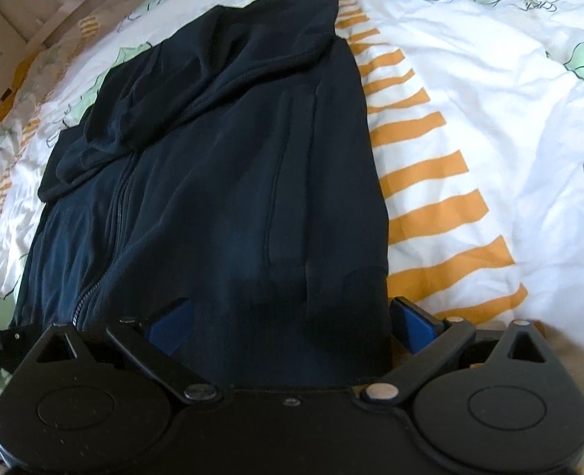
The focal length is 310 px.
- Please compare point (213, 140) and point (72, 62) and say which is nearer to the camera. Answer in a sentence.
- Between point (72, 62) and point (213, 140), the nearer to the camera turns out to be point (213, 140).
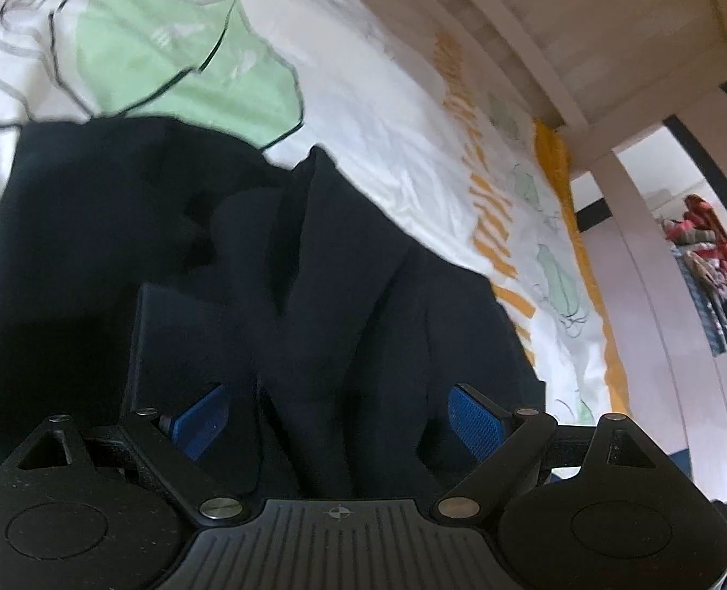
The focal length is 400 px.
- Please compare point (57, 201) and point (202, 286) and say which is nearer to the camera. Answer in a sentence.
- Between point (202, 286) and point (57, 201), the nearer to the camera turns out to be point (57, 201).
